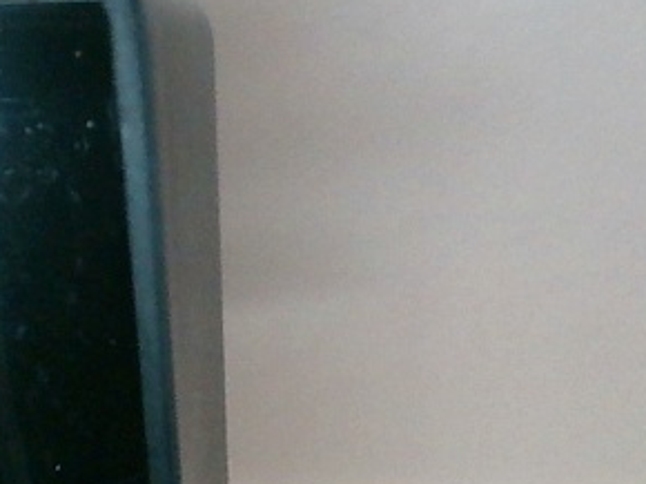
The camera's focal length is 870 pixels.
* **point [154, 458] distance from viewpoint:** 121 millimeters
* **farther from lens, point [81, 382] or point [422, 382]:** point [422, 382]
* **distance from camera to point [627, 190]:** 361 millimeters
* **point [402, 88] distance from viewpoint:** 346 millimeters
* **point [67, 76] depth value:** 181 millimeters
